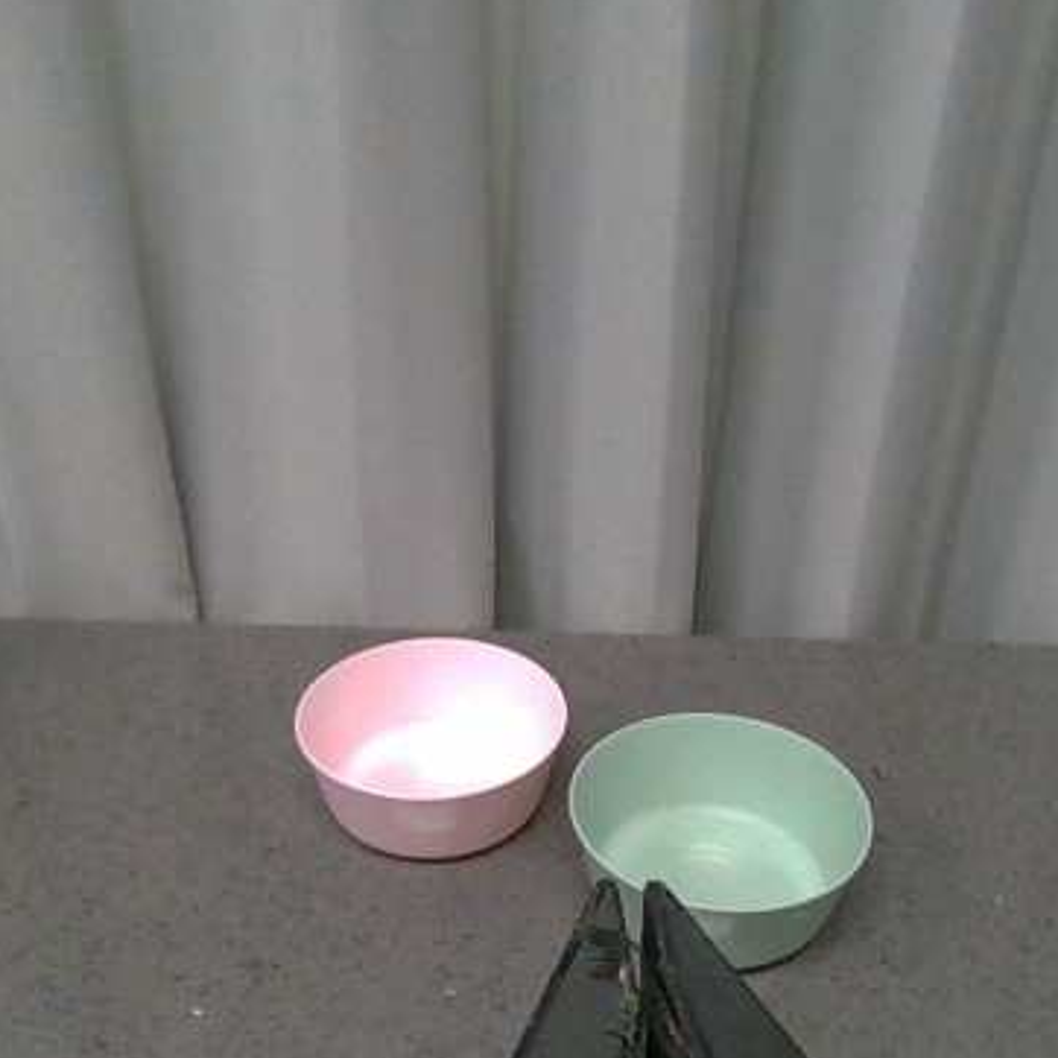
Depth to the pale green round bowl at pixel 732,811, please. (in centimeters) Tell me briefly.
51.4 cm or so.
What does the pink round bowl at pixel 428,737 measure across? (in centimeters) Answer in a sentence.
It's about 11.2 cm across.
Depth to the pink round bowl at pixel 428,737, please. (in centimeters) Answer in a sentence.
It's 56.7 cm away.
